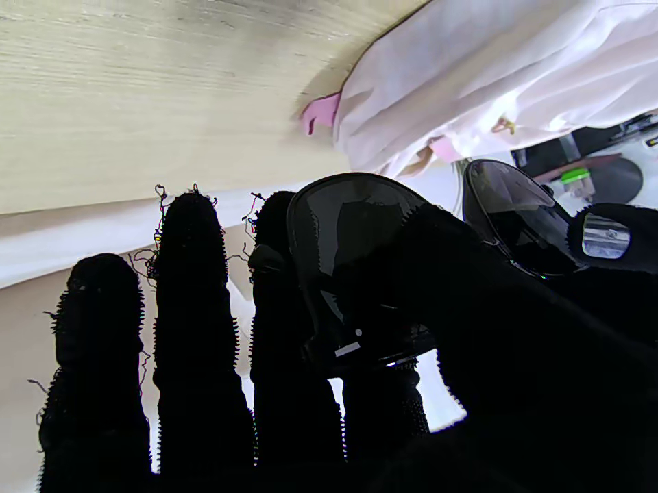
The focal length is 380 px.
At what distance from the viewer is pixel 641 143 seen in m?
2.313

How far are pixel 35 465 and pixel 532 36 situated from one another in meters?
0.571

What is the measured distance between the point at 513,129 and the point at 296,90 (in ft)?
1.199

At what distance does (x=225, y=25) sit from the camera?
0.243 m

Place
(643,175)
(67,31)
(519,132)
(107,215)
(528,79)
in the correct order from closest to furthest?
(67,31)
(528,79)
(107,215)
(519,132)
(643,175)

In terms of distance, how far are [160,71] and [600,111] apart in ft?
1.738

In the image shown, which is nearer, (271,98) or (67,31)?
(67,31)

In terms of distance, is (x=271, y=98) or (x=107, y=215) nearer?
(x=271, y=98)

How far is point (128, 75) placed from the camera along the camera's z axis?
0.828 feet

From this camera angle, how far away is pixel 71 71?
8.99 inches

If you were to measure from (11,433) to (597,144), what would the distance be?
3.021 m

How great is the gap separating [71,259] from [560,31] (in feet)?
1.711

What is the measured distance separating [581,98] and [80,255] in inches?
25.38

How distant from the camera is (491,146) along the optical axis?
0.620 m

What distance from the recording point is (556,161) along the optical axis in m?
2.643

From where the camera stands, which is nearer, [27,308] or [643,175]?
[27,308]

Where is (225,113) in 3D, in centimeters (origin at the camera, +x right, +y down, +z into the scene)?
(-9.9, -12.8, 35.0)

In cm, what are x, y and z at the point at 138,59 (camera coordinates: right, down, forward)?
(-13.0, -12.8, 24.2)

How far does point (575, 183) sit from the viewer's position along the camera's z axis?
2.721m

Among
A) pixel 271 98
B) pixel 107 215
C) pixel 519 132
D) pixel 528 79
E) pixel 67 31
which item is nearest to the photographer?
pixel 67 31

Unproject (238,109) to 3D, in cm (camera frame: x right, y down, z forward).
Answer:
(-8.8, -13.1, 35.2)

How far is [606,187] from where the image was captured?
2.589 meters

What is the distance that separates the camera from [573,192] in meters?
2.740
